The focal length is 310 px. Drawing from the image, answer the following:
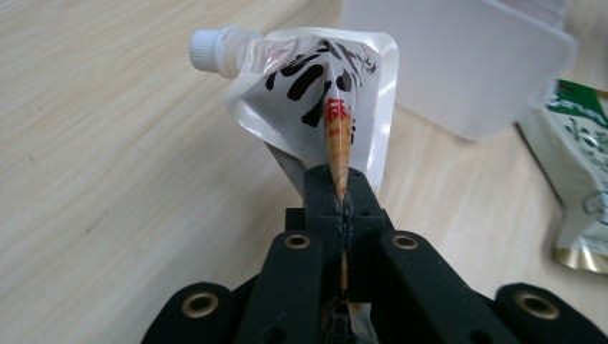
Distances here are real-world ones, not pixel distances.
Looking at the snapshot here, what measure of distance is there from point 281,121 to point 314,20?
183 millimetres

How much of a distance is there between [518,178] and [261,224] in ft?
0.584

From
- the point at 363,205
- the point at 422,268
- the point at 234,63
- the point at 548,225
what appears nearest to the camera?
the point at 422,268

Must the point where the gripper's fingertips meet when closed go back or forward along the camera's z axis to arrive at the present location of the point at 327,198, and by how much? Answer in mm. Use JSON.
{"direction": "back", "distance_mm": 26}

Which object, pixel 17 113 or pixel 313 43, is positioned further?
pixel 17 113

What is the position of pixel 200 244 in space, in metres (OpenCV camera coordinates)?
(-0.052, 0.036, 0.155)

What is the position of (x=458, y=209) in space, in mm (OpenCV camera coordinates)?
(95, 23, 192)

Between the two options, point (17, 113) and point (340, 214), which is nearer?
point (340, 214)

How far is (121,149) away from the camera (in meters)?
0.173

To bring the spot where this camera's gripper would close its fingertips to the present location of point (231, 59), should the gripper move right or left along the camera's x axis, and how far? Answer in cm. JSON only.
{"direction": "left", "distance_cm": 3.6}

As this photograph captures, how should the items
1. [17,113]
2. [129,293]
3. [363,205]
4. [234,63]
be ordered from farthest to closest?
[17,113], [129,293], [234,63], [363,205]

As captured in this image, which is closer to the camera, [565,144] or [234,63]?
[234,63]

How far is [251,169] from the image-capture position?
0.180m

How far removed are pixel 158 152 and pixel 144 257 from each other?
0.059 m

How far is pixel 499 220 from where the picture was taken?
19.4 cm

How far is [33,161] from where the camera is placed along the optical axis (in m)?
0.161

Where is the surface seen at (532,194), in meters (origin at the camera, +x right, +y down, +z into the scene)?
(0.154, 0.015, 0.208)

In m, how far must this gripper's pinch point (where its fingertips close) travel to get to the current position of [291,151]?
0.021

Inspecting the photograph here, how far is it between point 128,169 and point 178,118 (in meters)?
0.042

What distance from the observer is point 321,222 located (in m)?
0.079

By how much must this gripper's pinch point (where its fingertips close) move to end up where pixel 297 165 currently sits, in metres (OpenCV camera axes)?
(-0.012, -0.010, 0.008)

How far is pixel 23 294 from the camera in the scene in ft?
0.435

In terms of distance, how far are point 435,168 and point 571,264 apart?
0.296ft

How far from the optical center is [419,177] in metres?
0.198

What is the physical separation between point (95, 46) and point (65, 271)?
0.148m

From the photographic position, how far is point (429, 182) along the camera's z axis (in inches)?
7.78

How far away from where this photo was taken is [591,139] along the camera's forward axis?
0.771 feet
